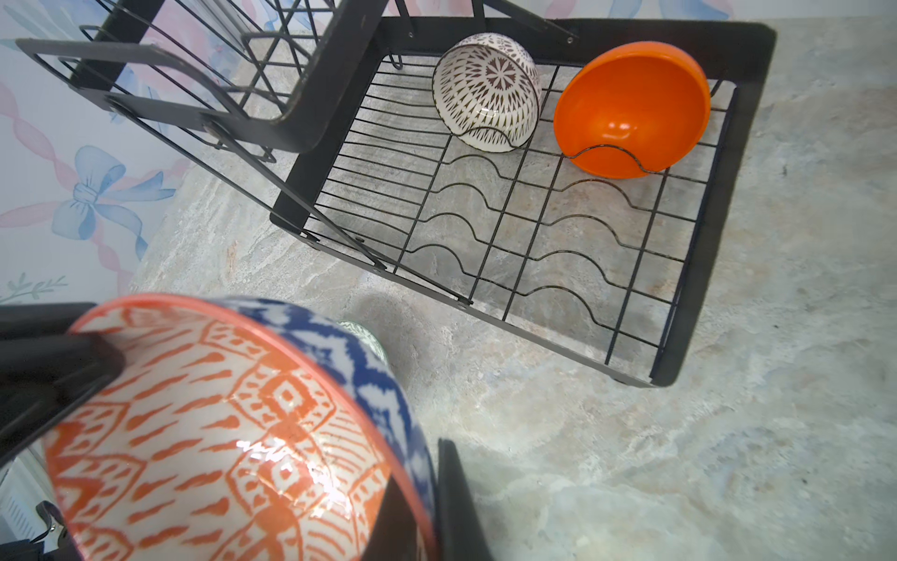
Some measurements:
Q1. Across, is the white lattice-patterned bowl located at (x=487, y=92) bigger than 5 centimetres?
A) No
B) Yes
A1. B

Q2. How far back from the lens is the orange bowl located at (x=631, y=109)?
A) 27.5 centimetres
B) 12.8 centimetres
A2. A

Q3. How far does the camera sit from the white lattice-patterned bowl located at (x=487, y=92)?
A) 23.2 centimetres
B) 49.5 centimetres
C) 33.9 centimetres
D) 72.4 centimetres
A3. C

